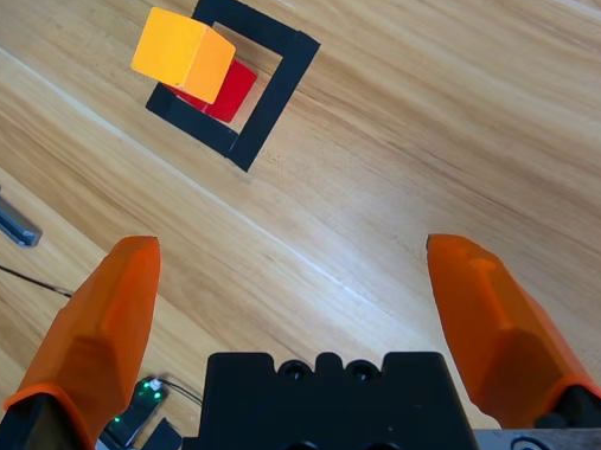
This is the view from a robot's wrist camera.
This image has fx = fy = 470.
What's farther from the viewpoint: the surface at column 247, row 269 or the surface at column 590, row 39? surface at column 247, row 269
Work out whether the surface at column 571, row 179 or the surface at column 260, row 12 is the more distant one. surface at column 260, row 12
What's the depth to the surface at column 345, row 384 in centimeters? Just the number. 7.8
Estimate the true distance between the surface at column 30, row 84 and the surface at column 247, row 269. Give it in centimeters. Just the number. 25.7
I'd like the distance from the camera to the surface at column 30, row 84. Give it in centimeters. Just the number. 39.1
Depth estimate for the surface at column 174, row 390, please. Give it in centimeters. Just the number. 35.9
